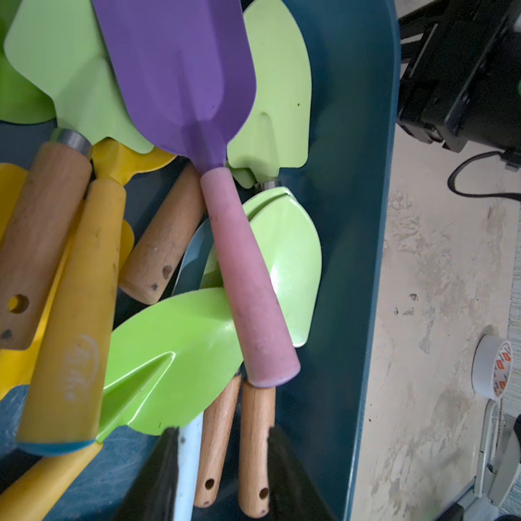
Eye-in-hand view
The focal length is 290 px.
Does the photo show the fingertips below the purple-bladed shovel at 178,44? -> Yes
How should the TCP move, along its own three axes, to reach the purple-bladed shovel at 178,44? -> Left 2.4 centimetres / up 10.9 centimetres / forward 10.7 centimetres
